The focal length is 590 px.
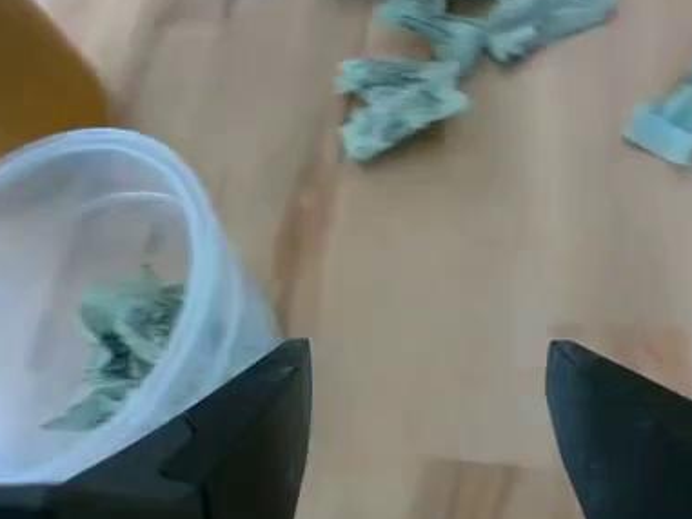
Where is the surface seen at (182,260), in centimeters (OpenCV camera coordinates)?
(-6.8, 0.0, 24.9)

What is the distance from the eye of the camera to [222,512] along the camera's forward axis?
63 millimetres

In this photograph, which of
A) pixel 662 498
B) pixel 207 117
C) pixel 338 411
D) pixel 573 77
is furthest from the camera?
pixel 207 117

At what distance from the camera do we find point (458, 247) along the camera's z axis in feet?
0.730

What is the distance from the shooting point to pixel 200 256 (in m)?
0.151

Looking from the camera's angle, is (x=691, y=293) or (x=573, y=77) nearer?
(x=691, y=293)

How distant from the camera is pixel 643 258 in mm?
200

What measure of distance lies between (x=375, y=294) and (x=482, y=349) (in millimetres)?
46

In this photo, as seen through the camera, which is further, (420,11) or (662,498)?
(420,11)

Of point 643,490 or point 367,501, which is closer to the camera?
point 643,490

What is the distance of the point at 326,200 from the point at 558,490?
14.2 cm

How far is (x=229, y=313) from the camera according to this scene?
0.160 metres

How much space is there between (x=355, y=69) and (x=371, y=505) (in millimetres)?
183

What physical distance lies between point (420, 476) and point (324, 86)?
0.180 metres

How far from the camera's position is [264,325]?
205 millimetres

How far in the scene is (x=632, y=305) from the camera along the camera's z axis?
0.194 metres

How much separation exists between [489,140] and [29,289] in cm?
17.9

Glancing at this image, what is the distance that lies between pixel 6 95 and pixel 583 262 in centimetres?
24.8

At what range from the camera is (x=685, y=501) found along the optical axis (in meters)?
0.064

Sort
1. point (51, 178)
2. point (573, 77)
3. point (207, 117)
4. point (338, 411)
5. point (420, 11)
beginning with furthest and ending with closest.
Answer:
point (207, 117) → point (420, 11) → point (573, 77) → point (338, 411) → point (51, 178)

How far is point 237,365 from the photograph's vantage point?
6.80 inches

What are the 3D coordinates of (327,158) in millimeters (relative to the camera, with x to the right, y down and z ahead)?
(-8, -44, 260)

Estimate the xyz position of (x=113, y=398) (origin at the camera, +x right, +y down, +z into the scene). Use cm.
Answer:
(-8.2, 4.9, 21.3)
